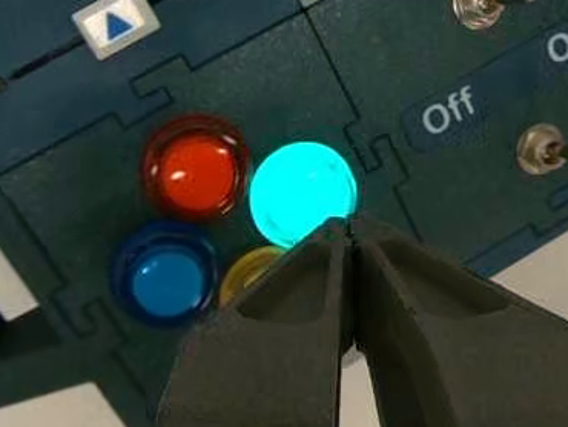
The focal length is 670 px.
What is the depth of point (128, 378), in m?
0.20
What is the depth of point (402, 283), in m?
0.10
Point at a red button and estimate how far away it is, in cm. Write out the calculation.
Pixel: (194, 160)
Opposite edges: (194, 115), (194, 220)
Size in pixels = 220 - 115 = 105 px
True size ≈ 3.0 cm
Depth = focal length · true size / size in pixels = 670 · 3.0 / 105 = 19.1 cm
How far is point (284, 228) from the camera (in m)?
0.20
